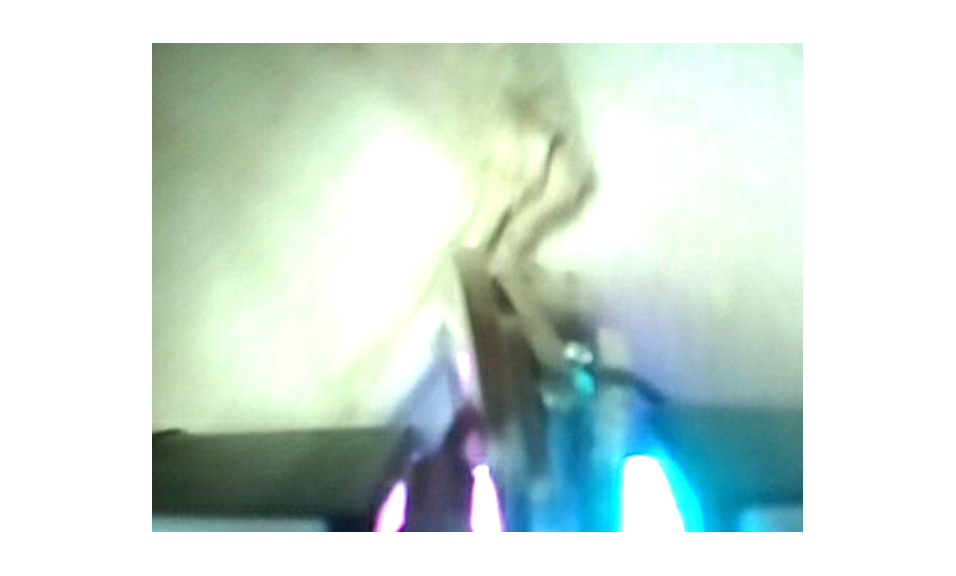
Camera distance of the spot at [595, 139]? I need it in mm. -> 73
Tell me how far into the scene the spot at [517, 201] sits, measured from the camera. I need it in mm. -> 75
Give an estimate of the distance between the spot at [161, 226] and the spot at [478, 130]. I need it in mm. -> 38
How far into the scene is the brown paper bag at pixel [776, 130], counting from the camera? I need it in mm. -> 71
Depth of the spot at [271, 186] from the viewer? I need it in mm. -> 79
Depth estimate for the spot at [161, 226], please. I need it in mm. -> 81
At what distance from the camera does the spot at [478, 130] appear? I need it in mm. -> 76
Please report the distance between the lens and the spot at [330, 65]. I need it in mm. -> 78
